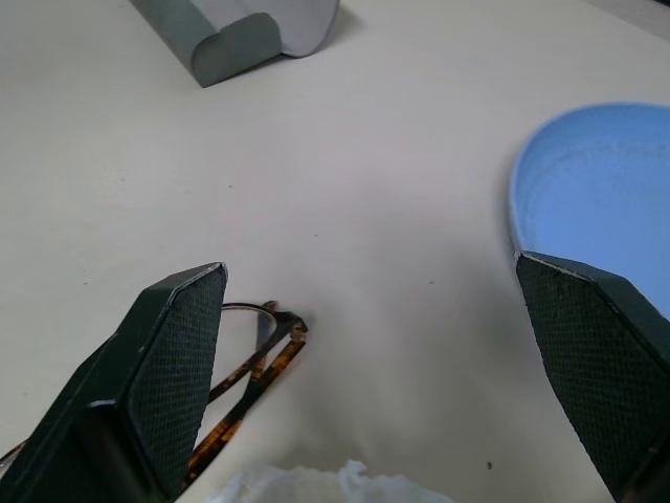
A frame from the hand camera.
Compute the depth of the spot at (x=140, y=49) in camera coordinates. 27.8 cm.
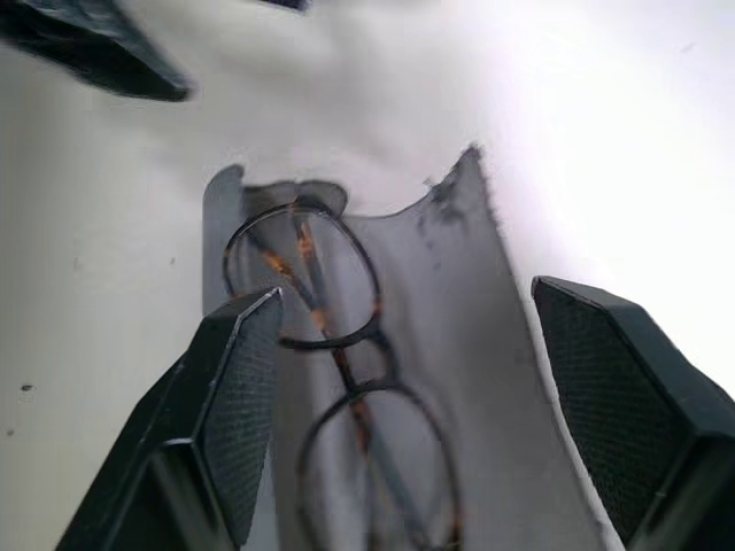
Compute the depth of the spot at (x=648, y=436) in camera coordinates. 6.4 cm.
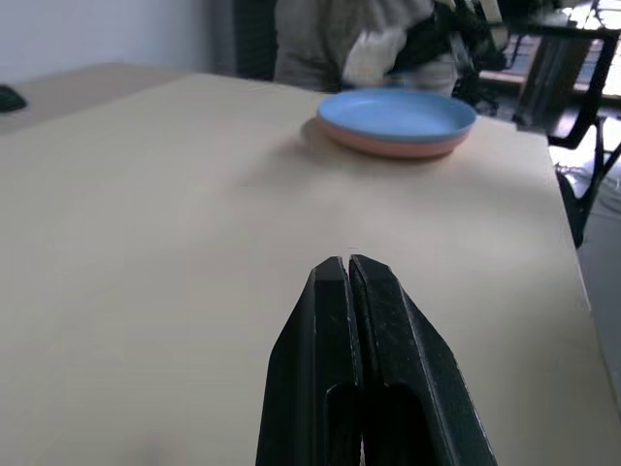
Compute the depth of the spot at (x=340, y=264) in camera coordinates. 9.1 cm.
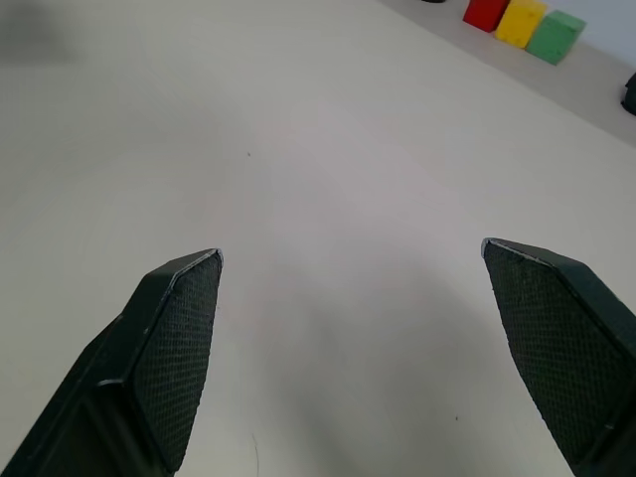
Compute the depth of the spot at (x=595, y=379) in camera coordinates. 6.2 cm.
